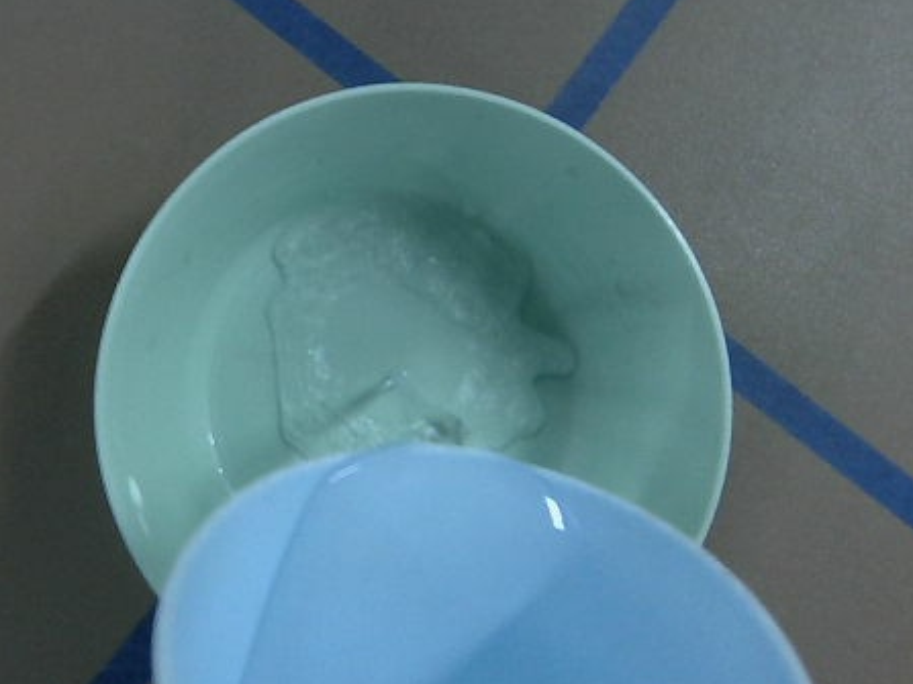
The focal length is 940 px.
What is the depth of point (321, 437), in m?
0.213
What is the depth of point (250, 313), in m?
0.212
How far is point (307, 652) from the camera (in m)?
0.153
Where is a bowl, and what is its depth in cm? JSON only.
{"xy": [403, 262], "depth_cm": 21.8}
